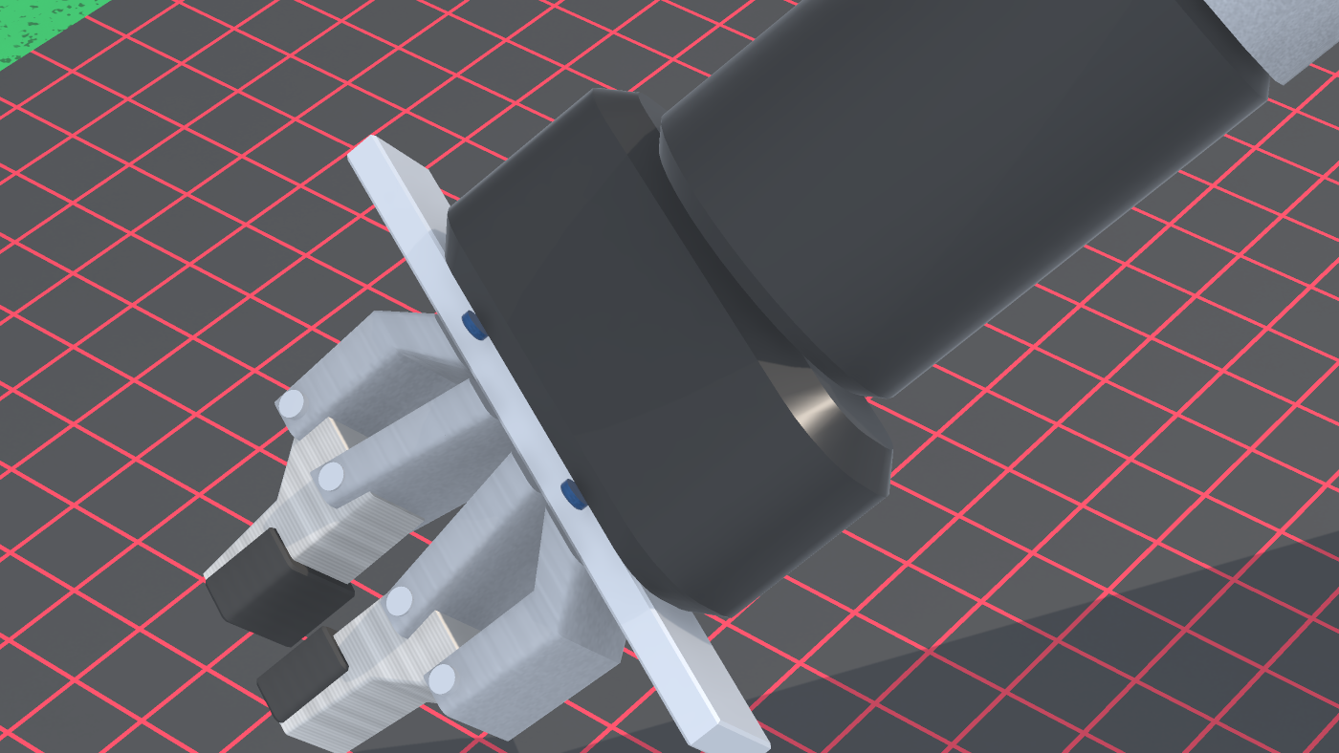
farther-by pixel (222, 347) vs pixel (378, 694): 23 centimeters
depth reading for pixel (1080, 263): 83 centimeters
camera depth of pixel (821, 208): 54 centimeters
